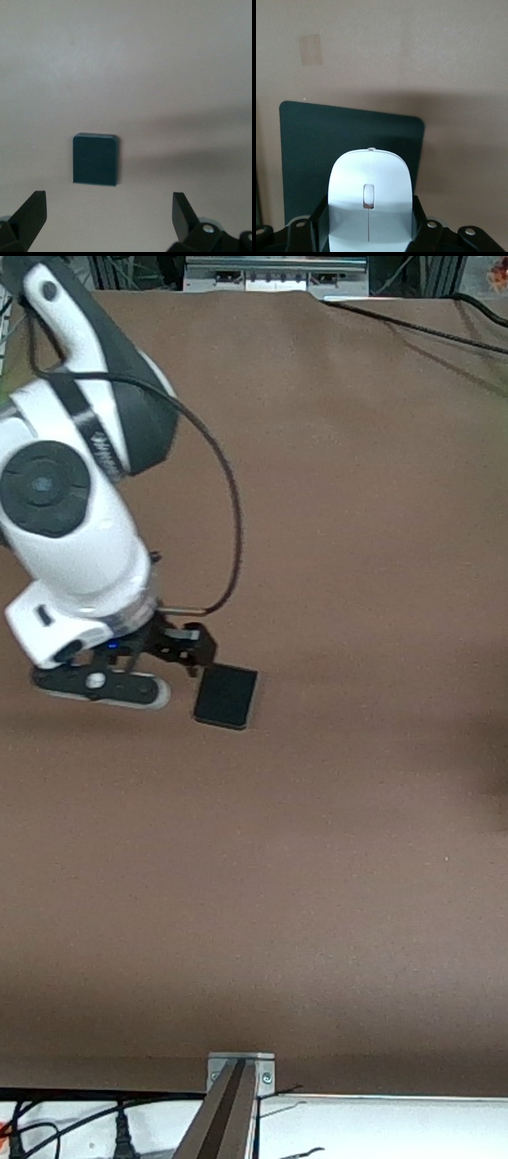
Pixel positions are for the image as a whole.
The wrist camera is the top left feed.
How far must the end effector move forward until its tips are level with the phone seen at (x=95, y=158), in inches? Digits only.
7.0
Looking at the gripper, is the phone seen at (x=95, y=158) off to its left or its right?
left
